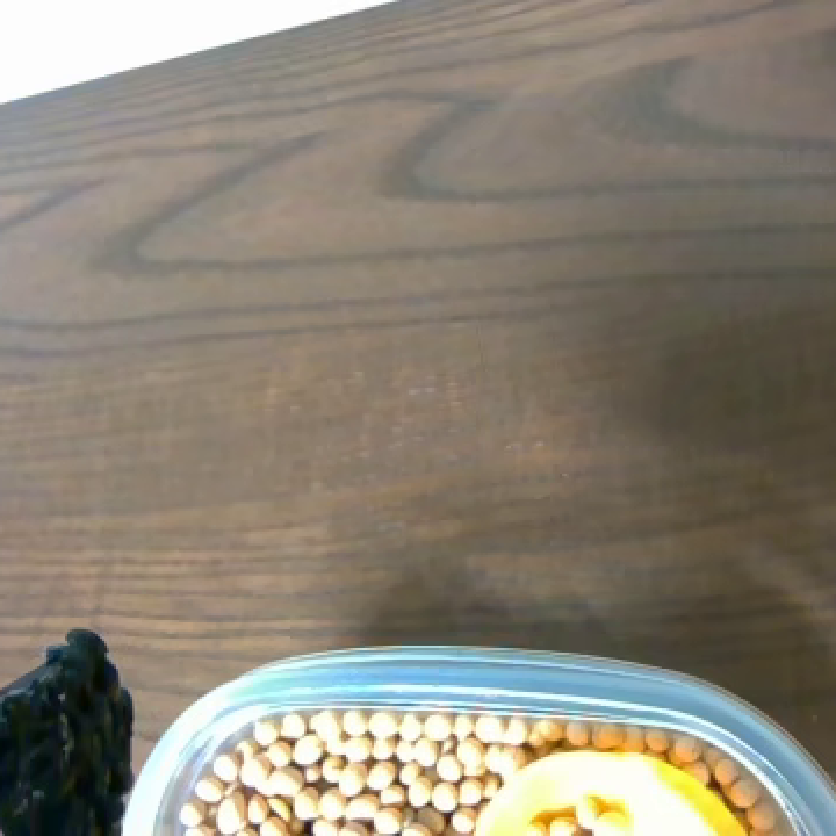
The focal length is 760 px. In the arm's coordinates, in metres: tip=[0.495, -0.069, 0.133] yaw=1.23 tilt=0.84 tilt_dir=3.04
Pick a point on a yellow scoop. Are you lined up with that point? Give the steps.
Yellow scoop: at (628, 781)
Going straight down, the gripper lands at: (559, 701)
Gap right in the picture ≈ 0.012 m
Gap up in the picture ≈ -0.016 m
Picture right, in the arm's axes = (cos(yaw), sin(yaw)) = (cos(1.23), sin(1.23)) = (0.334, 0.942)
Picture up, in the arm's axes = (-sin(yaw), cos(yaw)) = (-0.942, 0.334)
Move = gap right × picture right + gap up × picture up = 0.012 × (0.334, 0.942) + (-0.016) × (-0.942, 0.334) = (0.019, 0.006) m
New position = tip + move = (0.495, -0.069) + (0.019, 0.006) = (0.514, -0.063) m
Length of the move = √(0.019² + 0.006²) = 0.01992 m
Lined up (within 0.02 m)? 0.01992 < 0.02, so yes
